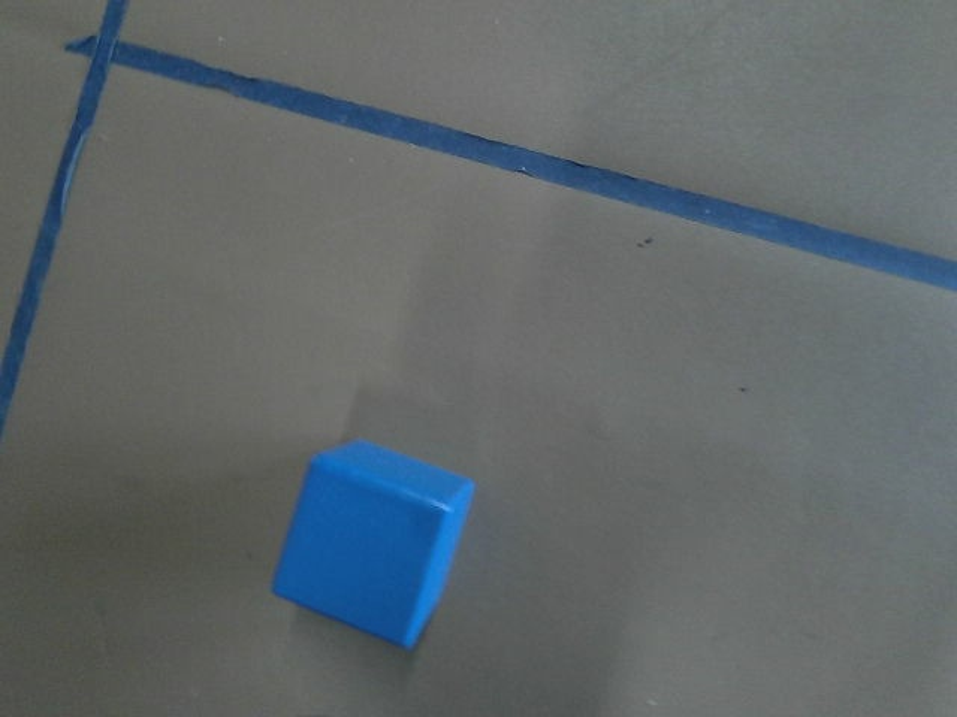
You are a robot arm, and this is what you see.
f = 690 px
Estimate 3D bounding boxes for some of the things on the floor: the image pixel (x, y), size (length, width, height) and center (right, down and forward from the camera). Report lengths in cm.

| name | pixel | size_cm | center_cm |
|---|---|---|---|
| blue cube | [374, 531] | [5.2, 5.1, 5.2] | [-3.3, 6.1, 24.8] |

